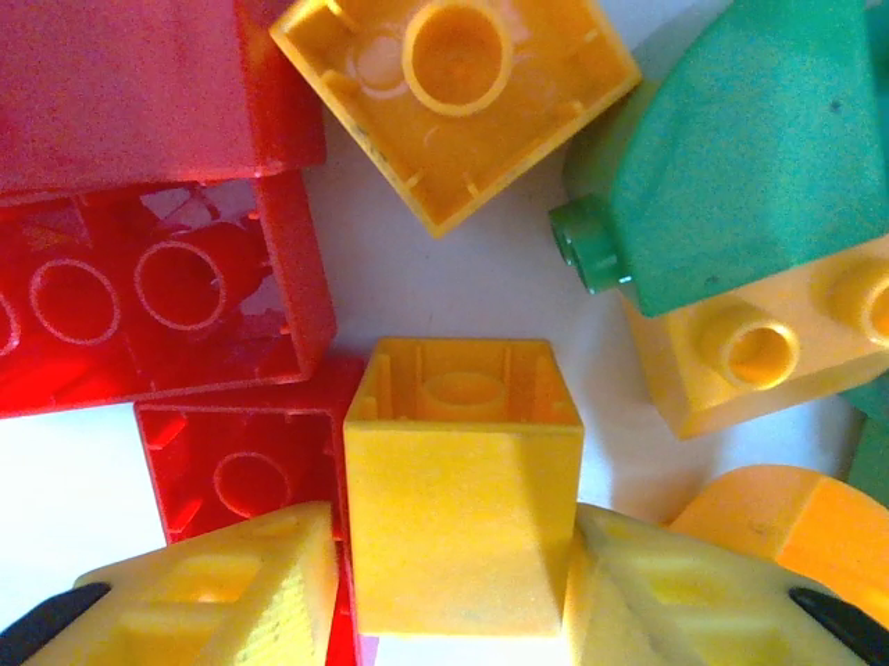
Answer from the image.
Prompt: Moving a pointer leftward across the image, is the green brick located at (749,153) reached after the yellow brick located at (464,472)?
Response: no

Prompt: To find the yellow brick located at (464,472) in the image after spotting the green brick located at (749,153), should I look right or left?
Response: left

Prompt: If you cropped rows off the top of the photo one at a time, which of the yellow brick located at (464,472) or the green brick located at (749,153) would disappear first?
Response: the green brick

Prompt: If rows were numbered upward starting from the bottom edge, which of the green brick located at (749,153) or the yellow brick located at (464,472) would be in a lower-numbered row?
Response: the yellow brick

